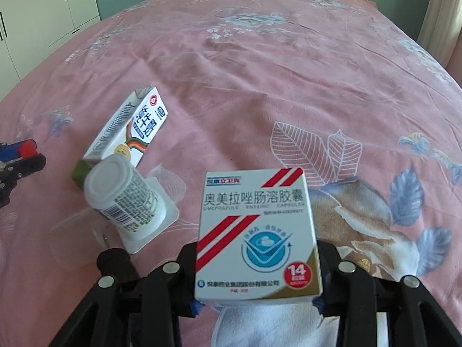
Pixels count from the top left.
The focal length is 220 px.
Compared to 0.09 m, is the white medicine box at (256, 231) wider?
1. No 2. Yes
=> 1
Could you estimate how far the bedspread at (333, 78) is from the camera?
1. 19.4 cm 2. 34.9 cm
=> 2
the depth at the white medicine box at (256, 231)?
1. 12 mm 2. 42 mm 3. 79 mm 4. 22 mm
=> 3
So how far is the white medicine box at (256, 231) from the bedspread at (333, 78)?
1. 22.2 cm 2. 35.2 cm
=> 2
